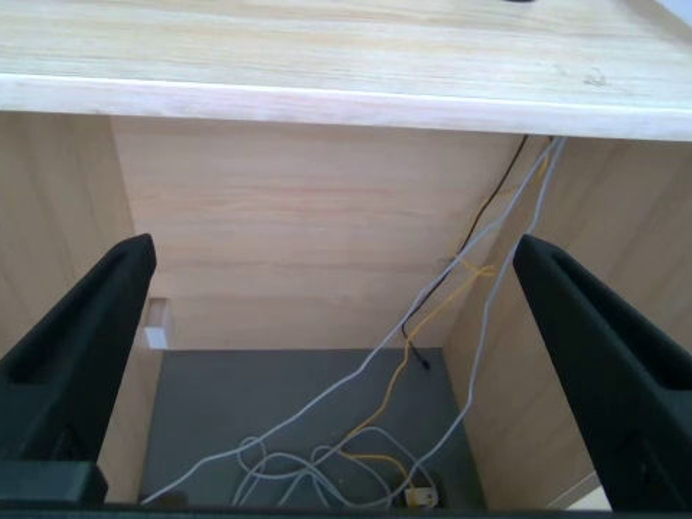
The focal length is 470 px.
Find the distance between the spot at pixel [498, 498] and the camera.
103.8 cm

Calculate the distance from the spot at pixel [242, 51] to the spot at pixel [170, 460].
98.7 cm

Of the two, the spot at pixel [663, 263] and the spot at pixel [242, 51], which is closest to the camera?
the spot at pixel [242, 51]

